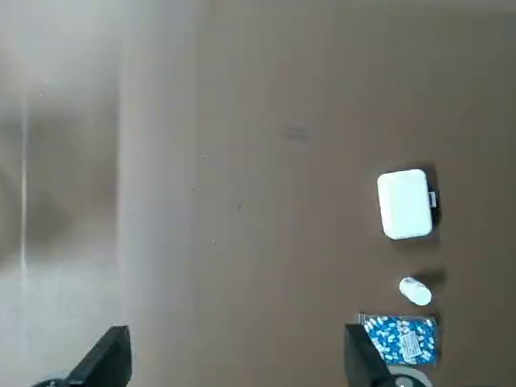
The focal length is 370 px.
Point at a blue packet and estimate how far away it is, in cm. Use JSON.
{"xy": [404, 339], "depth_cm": 62.5}
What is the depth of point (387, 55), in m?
0.61
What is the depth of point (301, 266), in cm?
63.0
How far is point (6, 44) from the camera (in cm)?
62.0
